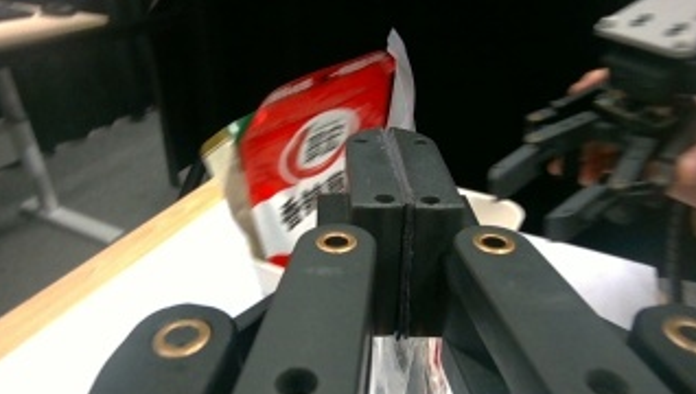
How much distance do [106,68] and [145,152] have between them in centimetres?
51.8

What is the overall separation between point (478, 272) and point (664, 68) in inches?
10.99

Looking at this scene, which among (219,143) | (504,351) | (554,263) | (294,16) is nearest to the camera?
(504,351)

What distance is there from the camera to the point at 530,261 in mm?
73

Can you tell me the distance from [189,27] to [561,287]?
1.496 meters

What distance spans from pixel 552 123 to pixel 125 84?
2655 mm

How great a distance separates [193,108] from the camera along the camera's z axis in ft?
5.057

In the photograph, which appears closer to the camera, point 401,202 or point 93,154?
point 401,202

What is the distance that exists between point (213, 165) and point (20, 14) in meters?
1.323

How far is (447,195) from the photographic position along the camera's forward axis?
90 mm

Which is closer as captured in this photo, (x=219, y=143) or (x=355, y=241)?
(x=355, y=241)

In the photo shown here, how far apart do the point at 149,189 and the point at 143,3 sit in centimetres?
112.5

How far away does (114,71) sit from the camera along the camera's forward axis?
8.147ft

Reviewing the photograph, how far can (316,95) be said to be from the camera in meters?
0.373

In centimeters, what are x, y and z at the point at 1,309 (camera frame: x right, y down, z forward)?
(-101.8, 33.1, 140.1)

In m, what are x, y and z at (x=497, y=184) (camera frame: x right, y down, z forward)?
(0.097, -0.008, 0.306)

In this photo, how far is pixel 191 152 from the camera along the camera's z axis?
1.605 m

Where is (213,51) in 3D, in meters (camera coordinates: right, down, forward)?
(-0.394, -0.428, 1.392)

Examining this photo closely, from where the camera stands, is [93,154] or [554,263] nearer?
[554,263]

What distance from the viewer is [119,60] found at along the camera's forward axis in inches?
97.62

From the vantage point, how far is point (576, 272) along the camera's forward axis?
498 millimetres

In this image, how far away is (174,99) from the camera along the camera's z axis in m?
1.502

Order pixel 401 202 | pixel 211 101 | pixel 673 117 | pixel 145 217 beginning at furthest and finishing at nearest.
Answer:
pixel 145 217, pixel 211 101, pixel 673 117, pixel 401 202
